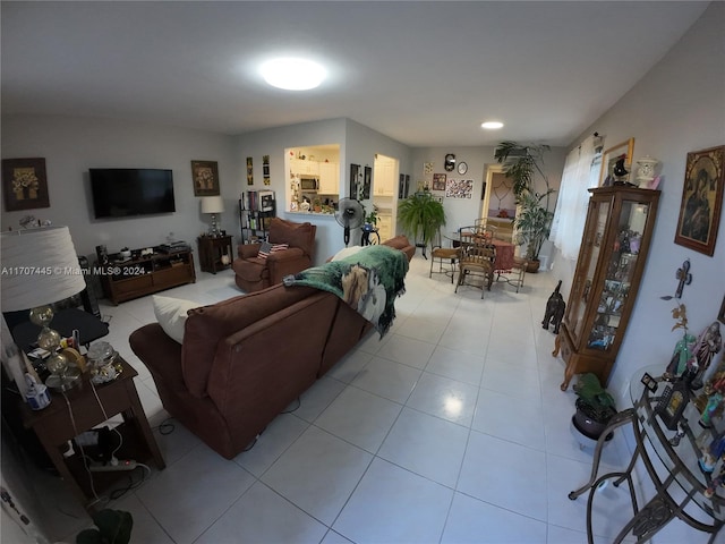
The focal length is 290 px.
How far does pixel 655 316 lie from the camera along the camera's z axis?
1.61 m

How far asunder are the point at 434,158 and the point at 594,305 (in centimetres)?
488

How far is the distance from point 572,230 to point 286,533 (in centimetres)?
384

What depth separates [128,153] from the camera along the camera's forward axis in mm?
3832

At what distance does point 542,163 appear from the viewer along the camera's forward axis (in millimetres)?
5289

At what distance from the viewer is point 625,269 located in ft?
6.31

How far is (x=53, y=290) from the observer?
1.12 meters

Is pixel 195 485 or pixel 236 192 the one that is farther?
pixel 236 192

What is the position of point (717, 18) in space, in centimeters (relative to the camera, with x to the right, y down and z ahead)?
(161, -115, 132)

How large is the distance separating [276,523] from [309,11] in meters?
2.40

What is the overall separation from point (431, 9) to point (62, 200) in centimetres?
436

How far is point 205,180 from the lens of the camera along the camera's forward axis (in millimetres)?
4770

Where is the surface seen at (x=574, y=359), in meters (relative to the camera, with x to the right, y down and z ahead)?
(1.55, 0.64, 2.12)

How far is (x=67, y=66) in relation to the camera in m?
2.03

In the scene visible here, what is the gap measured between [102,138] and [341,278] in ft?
13.1

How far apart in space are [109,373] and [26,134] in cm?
364

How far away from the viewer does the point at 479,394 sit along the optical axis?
82.8 inches

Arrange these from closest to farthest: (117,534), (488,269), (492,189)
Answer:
(117,534) → (488,269) → (492,189)

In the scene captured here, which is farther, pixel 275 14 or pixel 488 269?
pixel 488 269

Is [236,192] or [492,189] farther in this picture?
[492,189]

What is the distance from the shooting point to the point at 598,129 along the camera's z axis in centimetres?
315

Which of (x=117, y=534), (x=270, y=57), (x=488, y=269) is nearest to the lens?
(x=117, y=534)

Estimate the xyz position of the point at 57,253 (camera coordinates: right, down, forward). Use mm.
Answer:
(-1182, -72, 1126)
